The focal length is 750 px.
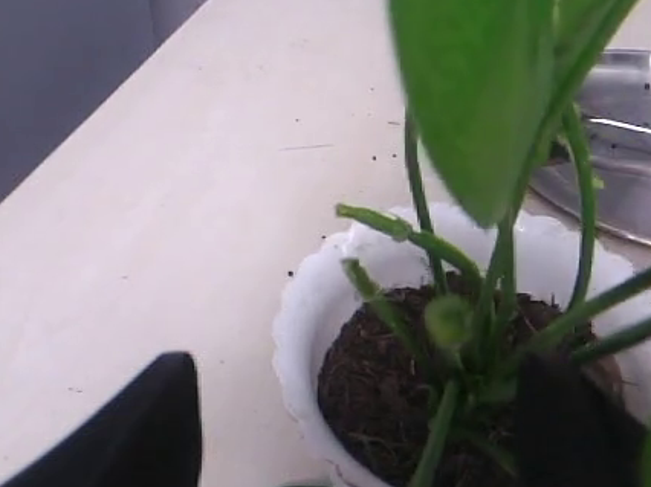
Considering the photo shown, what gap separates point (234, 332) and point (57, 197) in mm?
139

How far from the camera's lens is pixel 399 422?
0.240 metres

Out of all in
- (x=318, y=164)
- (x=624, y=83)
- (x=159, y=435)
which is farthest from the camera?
(x=624, y=83)

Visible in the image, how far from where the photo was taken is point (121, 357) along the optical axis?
32.8cm

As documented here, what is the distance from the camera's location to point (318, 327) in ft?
0.818

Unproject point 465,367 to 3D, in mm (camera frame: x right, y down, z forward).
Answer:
(44, 39, 239)

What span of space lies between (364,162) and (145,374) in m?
0.332

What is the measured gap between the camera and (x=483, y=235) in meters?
0.283

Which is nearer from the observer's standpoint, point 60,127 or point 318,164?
point 318,164

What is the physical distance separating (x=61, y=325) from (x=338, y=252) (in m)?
0.149

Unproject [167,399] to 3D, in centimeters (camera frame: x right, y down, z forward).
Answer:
(-2.1, 2.1, 10.2)

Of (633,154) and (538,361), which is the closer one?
(538,361)

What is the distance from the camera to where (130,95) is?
18.96 inches

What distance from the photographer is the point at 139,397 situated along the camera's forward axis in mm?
101

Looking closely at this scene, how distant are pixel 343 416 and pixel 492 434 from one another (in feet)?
0.151

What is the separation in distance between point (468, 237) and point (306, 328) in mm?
80

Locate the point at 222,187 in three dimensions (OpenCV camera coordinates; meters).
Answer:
(-0.057, -0.031, 0.414)

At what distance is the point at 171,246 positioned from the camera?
379 millimetres

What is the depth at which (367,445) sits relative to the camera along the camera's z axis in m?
0.230

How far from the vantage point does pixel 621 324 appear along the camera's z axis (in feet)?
0.828

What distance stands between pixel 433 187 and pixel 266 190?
0.303ft

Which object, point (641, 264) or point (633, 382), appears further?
point (641, 264)

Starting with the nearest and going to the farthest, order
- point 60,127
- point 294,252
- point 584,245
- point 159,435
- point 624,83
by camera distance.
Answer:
1. point 159,435
2. point 584,245
3. point 294,252
4. point 624,83
5. point 60,127
